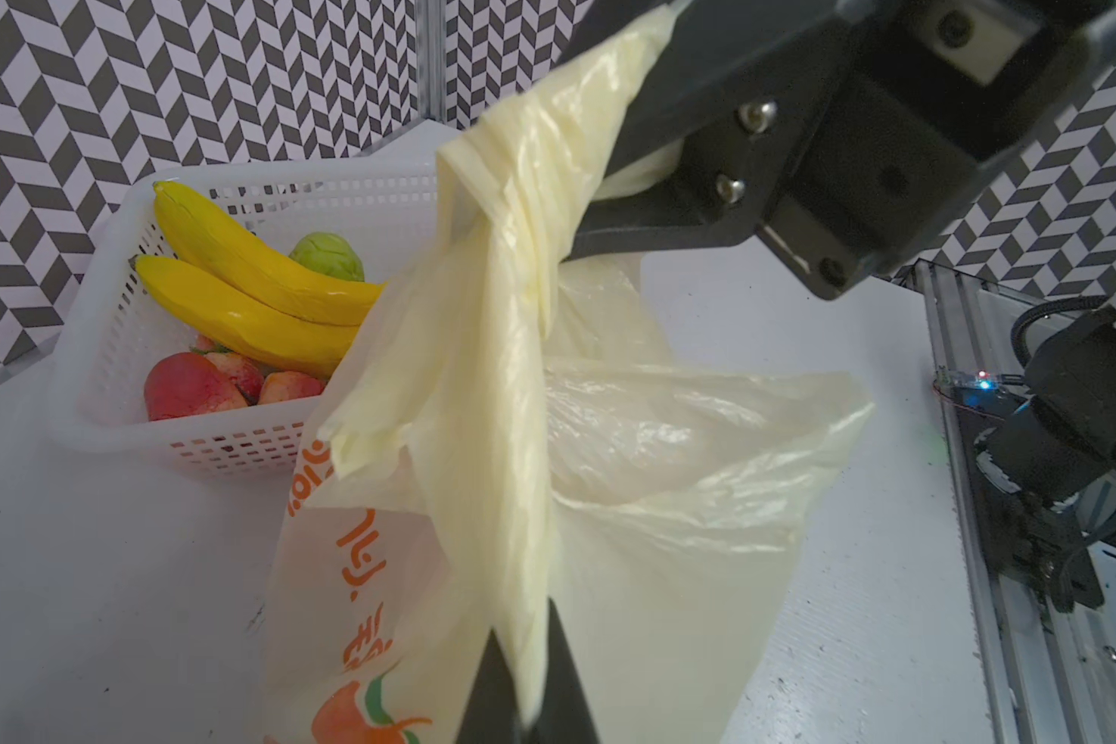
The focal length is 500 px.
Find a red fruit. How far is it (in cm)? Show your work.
Location: (185, 389)
Edges: (144, 390), (227, 378)
Apparent span = √((227 − 144)² + (390 − 378)²) = 84 px
True span ≈ 5.0 cm
Depth = focal length × true span / apparent span = 500 × 5.0 / 84 = 29.8 cm
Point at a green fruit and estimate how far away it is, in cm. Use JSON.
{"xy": [321, 250], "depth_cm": 42.1}
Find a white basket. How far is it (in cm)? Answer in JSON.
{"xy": [367, 200], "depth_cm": 47.5}
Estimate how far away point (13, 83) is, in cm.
36.3
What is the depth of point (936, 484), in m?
0.420
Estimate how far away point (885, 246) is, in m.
0.119
